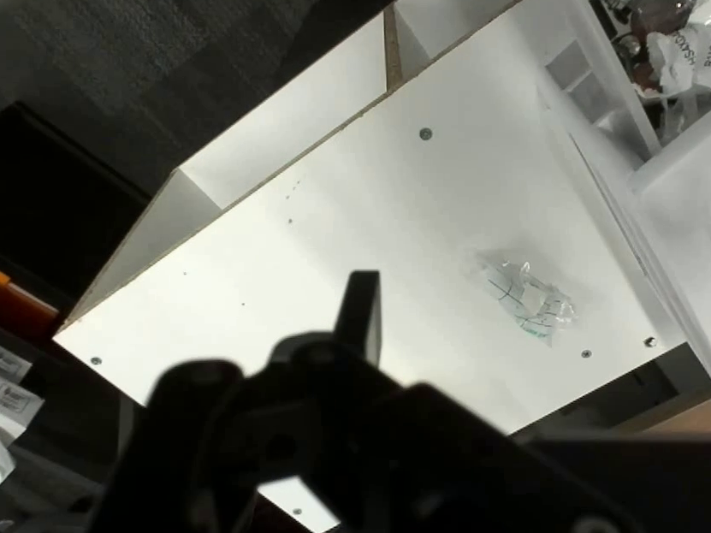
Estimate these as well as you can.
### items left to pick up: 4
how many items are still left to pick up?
4 items left

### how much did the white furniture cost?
i can't tell its price from a photo.

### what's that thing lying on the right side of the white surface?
it's a small crumpled clear plastic bag with green markings on it.

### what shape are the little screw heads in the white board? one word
round

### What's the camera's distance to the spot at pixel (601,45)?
Somewhere near 220 mm.

